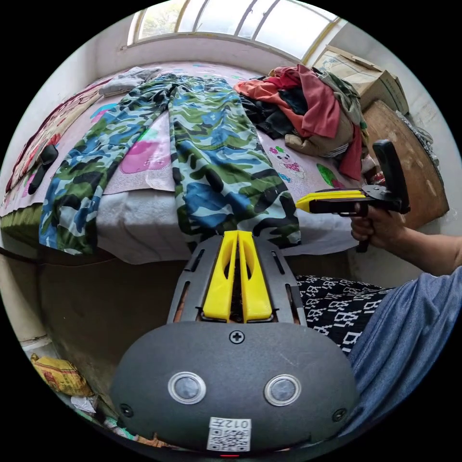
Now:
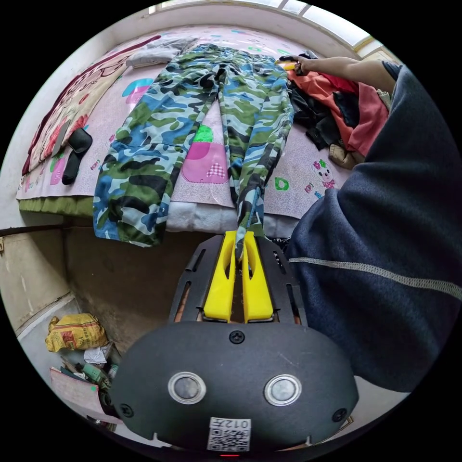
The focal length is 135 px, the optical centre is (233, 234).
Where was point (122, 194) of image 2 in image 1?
[64, 193]
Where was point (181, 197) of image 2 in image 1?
[115, 189]
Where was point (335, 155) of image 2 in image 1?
[292, 141]
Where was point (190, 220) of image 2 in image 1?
[120, 213]
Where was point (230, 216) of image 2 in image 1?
[167, 202]
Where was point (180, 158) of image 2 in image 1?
[120, 153]
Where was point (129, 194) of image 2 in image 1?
[69, 192]
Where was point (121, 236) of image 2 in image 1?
[58, 243]
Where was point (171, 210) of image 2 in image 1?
[101, 204]
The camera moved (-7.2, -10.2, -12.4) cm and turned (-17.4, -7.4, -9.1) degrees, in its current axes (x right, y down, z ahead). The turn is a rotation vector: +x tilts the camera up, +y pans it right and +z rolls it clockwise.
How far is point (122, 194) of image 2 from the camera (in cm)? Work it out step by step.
Same point in image 1: (64, 193)
Lens distortion: too large to triangulate
Estimated depth ≈ 27.9 cm
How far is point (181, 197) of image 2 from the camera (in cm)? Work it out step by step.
Same point in image 1: (115, 189)
Lens distortion: too large to triangulate
Estimated depth ≈ 32.2 cm
